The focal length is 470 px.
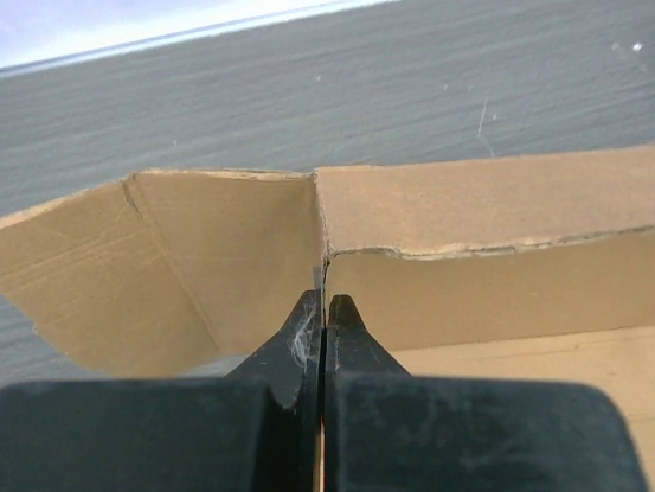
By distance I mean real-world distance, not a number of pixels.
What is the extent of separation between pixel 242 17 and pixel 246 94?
0.090 m

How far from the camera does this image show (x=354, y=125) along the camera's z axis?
385 mm

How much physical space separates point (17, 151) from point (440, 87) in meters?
0.359

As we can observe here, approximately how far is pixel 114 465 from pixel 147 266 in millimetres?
174

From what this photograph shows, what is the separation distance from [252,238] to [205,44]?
0.299 metres

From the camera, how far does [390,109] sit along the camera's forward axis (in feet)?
1.278

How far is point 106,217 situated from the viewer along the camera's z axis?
163 mm

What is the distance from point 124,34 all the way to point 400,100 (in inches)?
10.29

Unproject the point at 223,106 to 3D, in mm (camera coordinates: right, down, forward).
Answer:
(-89, -119, 394)

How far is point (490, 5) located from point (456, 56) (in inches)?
2.79

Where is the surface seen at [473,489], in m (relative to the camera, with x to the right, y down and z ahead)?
(0.010, 0.016, 0.030)

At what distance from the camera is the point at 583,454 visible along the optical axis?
3.1cm

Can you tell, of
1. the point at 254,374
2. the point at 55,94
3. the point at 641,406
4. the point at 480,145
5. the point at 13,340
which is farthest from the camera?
the point at 55,94

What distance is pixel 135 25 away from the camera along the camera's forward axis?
1.378 feet

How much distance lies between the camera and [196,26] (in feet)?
1.410

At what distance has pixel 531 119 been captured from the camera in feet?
1.261

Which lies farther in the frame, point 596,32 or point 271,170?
point 596,32

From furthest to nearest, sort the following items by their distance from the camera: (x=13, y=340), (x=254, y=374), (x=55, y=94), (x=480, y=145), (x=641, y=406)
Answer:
1. (x=55, y=94)
2. (x=480, y=145)
3. (x=13, y=340)
4. (x=641, y=406)
5. (x=254, y=374)

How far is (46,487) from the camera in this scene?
3.0 cm

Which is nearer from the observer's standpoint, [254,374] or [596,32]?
[254,374]

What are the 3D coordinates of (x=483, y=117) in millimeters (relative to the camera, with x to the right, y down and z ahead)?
(130, -106, 385)

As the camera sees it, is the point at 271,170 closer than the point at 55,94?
Yes

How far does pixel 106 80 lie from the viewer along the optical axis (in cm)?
40.6
